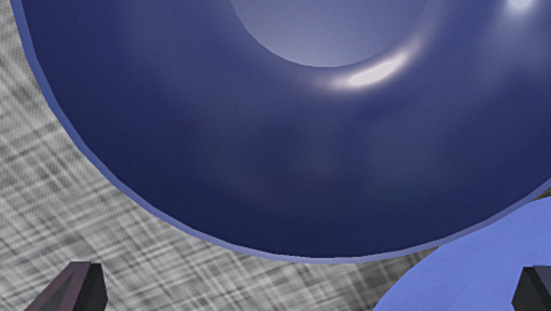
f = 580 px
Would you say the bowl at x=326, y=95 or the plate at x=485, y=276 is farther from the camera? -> the plate
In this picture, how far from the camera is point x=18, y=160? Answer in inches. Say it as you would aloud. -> ten inches
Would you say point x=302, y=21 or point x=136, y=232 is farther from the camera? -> point x=136, y=232
